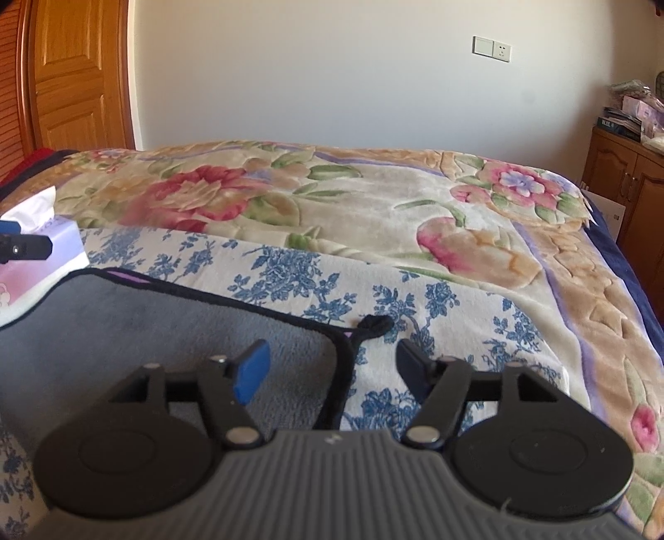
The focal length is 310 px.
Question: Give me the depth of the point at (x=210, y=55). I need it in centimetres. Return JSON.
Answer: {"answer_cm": 115}

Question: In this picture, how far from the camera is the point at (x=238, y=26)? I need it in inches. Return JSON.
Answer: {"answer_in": 41}

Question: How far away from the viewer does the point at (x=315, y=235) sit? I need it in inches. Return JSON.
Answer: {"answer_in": 14}

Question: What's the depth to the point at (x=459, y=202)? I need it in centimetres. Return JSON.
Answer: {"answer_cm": 45}

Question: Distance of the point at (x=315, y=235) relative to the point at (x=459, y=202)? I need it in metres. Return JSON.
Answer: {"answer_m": 0.25}

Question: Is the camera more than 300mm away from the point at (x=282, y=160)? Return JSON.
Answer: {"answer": true}

